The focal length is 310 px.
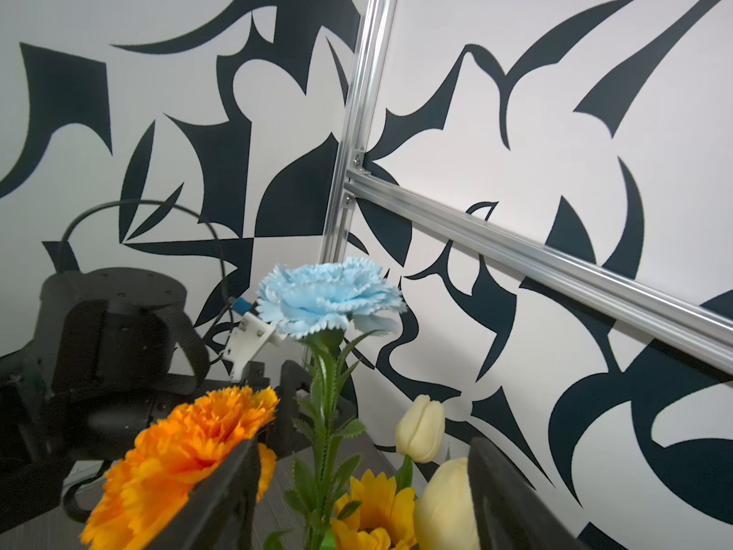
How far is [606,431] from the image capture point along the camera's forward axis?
309 millimetres

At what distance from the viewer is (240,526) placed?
3.23 inches

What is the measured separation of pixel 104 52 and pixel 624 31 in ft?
1.588

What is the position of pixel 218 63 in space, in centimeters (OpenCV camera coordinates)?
(-17.1, -22.8, 36.4)

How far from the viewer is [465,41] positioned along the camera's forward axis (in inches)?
14.83

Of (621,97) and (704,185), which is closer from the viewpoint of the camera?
(704,185)

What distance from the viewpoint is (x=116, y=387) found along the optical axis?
0.193m

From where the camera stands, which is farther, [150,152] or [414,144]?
[414,144]

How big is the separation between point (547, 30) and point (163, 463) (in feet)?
1.454

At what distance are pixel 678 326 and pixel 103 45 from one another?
0.570 metres

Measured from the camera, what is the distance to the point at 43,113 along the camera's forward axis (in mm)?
299

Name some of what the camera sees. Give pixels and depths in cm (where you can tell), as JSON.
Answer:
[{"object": "pale-blue carnation", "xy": [331, 294]}, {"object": "orange marigold", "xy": [183, 443], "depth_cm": 12.8}, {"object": "sunflower", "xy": [373, 504], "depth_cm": 20.4}]

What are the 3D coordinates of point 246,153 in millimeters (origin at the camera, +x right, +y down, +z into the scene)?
(-162, -153, 424)

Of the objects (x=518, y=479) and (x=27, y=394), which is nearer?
(x=518, y=479)

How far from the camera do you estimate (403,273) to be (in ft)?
1.608

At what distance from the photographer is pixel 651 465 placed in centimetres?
28.4

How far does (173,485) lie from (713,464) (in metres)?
0.405

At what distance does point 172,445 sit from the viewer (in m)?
0.126
